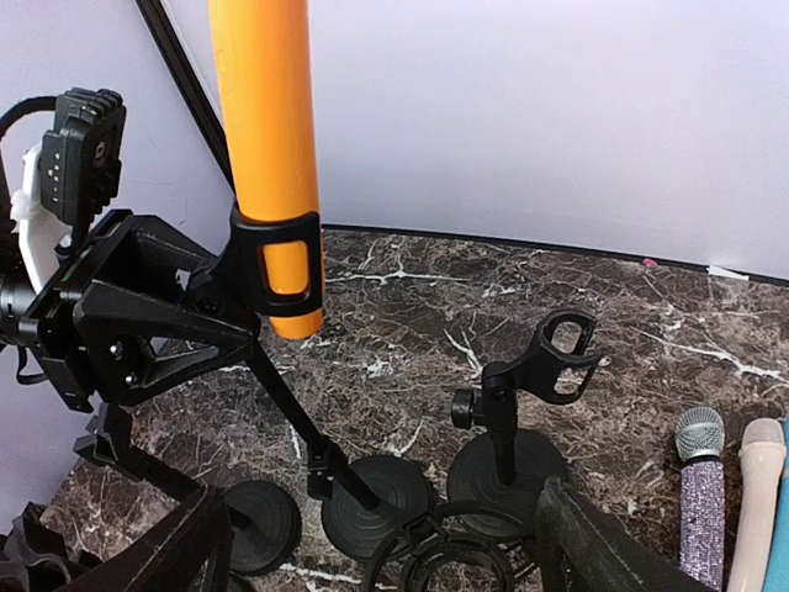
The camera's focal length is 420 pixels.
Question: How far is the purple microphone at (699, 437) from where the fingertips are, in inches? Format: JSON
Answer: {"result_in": 13.5}

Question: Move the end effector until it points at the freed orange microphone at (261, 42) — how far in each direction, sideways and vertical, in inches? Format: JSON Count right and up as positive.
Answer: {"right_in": -1.5, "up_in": 4.3}

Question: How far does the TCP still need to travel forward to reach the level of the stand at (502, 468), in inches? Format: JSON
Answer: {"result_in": 6.5}

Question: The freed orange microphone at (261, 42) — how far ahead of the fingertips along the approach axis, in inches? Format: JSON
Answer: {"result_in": 2.7}

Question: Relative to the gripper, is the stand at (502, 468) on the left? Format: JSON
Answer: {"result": false}

